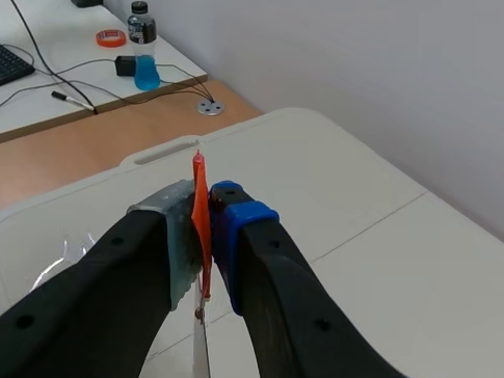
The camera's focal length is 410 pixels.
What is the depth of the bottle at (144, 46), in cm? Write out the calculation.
Real size ≈ 22.3 cm
Opposite edges: (139, 1), (149, 89)
Size in the image = sqrt((149 - 139)^2 + (89 - 1)^2) = 89 px
Distance = focal length * real size / size in the image = 410 * 22.3 / 89 = 102.7 cm
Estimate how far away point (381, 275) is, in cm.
47.1
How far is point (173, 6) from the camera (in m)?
1.208
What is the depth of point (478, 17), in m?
0.554
